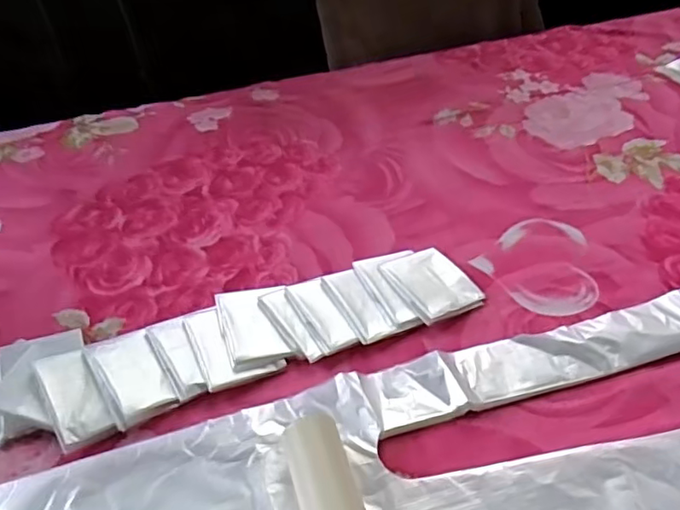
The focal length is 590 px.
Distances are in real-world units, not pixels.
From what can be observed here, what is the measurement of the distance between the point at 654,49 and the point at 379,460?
29.53 inches

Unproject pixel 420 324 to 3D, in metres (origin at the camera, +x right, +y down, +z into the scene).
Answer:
(0.069, 0.060, 0.509)

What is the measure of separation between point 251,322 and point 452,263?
19.2cm

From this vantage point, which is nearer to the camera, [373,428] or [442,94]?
[373,428]

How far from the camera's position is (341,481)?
0.384 m

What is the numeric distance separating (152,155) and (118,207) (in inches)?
4.11

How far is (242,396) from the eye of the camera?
1.563ft

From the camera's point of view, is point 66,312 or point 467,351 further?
point 66,312

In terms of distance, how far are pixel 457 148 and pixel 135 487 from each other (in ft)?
1.630

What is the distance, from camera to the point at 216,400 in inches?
18.72

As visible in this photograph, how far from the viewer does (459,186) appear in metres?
0.659

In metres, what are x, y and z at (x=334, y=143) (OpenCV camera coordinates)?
(-0.006, -0.138, 0.741)

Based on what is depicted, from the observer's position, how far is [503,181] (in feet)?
2.160

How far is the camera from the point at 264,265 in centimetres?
58.5

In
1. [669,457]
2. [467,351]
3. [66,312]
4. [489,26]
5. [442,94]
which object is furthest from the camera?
[489,26]

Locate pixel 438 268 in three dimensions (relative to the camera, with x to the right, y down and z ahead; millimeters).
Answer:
(92, 12, 548)

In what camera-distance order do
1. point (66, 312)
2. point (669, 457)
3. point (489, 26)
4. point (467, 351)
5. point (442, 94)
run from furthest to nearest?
point (489, 26) → point (442, 94) → point (66, 312) → point (467, 351) → point (669, 457)

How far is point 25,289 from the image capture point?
1.908ft

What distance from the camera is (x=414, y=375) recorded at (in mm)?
465

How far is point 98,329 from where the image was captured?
0.537 metres

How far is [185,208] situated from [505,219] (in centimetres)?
34.5

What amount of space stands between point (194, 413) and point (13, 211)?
35.6cm

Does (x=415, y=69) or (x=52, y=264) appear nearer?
(x=52, y=264)
